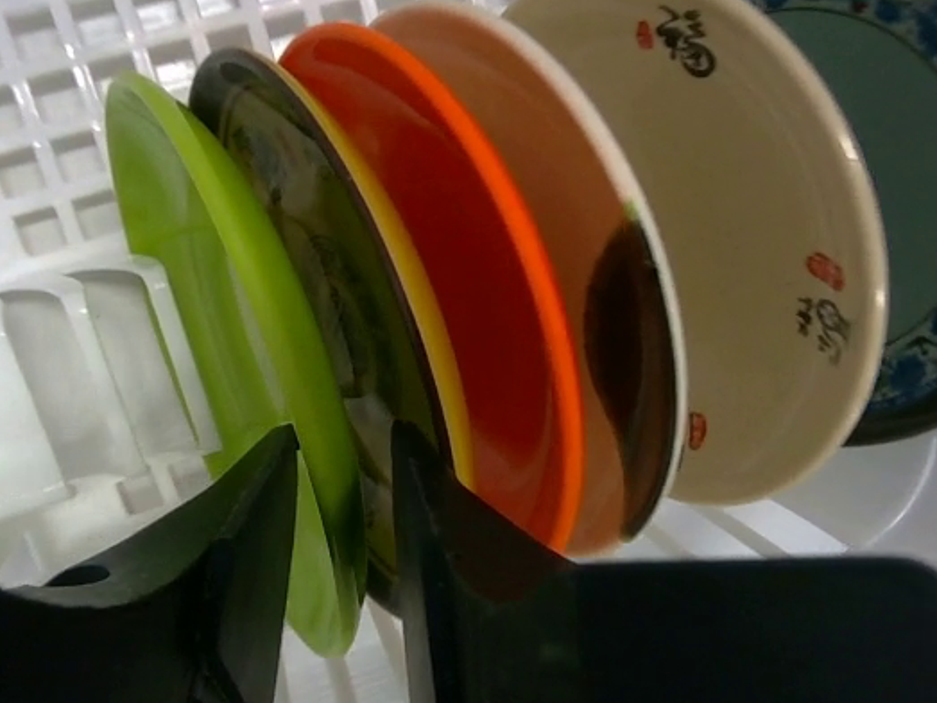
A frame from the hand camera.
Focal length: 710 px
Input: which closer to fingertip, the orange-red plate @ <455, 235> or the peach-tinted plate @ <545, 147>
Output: The orange-red plate
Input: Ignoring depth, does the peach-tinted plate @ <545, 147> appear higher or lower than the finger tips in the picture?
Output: Higher
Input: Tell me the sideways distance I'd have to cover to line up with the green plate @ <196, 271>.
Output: Left 43 mm
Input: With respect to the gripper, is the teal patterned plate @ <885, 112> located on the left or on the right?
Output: Right
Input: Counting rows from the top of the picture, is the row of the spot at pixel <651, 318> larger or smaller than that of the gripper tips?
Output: Smaller
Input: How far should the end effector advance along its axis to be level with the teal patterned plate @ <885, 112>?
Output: Approximately 78 mm
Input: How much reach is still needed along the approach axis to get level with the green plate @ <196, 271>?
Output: Approximately 63 mm
